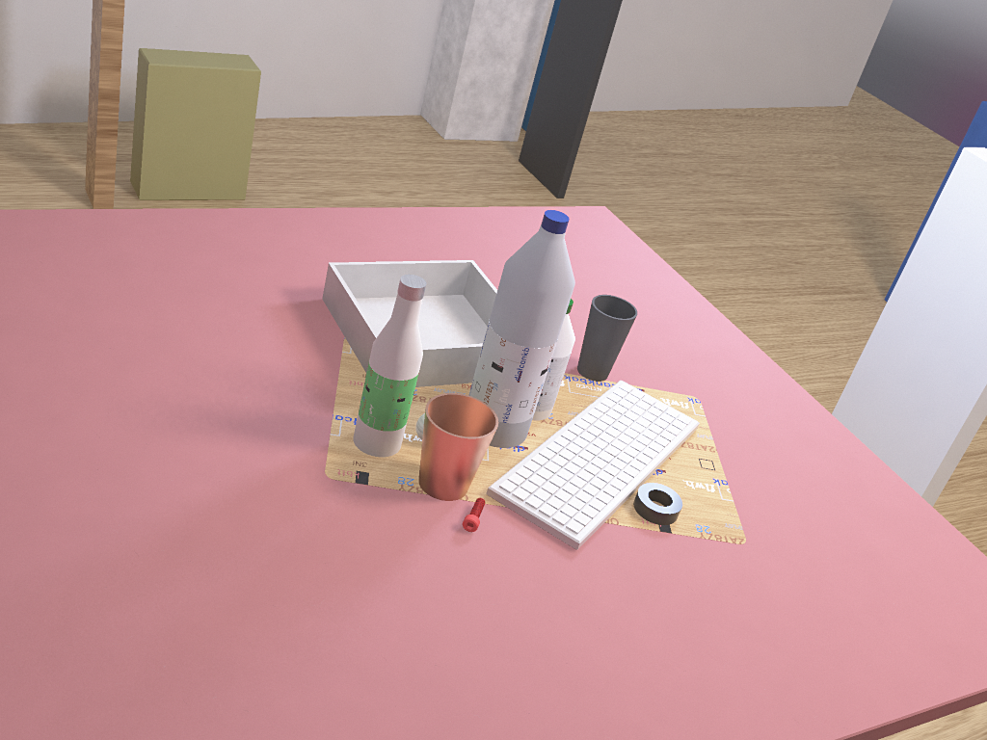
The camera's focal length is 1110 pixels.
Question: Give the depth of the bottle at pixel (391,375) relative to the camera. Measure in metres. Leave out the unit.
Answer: 1.28

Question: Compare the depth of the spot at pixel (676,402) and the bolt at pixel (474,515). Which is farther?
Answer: spot at pixel (676,402)

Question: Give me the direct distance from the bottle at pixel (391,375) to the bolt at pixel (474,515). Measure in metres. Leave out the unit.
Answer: 0.19

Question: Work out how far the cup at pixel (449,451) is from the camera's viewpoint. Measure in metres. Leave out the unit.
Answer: 1.26

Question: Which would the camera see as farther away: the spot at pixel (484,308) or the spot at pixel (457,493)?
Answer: spot at pixel (484,308)

